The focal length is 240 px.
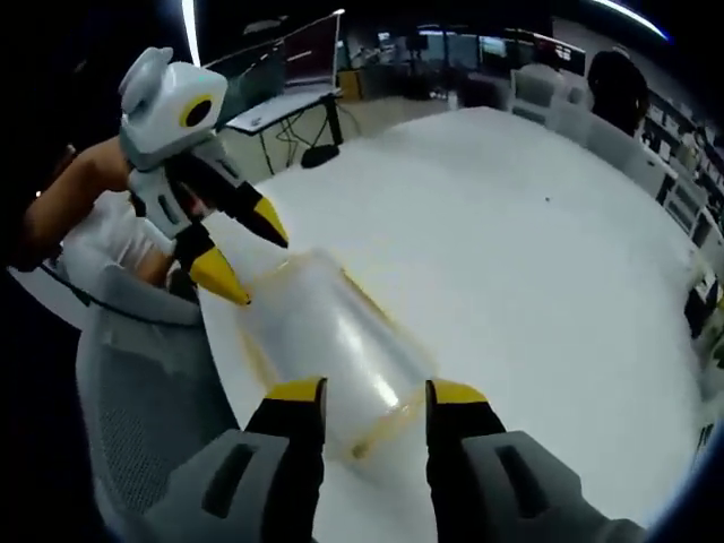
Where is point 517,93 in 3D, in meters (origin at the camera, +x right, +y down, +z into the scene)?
(1.353, -1.680, 1.428)

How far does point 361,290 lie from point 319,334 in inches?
2.80

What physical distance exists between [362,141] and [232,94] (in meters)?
4.68

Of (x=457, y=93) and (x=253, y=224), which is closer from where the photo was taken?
(x=253, y=224)

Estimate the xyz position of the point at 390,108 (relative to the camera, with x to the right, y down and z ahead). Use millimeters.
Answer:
(310, -2693, 3204)

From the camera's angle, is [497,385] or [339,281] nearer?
[497,385]

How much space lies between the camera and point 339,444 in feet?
0.59

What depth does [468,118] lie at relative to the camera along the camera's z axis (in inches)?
26.02

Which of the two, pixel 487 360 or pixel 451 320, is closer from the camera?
pixel 487 360

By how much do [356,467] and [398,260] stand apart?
24.0cm

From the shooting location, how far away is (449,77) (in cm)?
308.5

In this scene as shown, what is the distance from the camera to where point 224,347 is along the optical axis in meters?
0.25

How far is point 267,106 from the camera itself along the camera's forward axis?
546 mm

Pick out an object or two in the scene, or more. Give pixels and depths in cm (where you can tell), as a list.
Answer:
- chair (147, 385)
- container (328, 339): 24.7 cm

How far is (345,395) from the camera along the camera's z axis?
0.21 metres

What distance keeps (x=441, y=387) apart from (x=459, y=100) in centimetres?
481.9

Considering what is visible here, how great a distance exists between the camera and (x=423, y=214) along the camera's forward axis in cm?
34.9

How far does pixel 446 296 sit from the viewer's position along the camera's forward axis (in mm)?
259
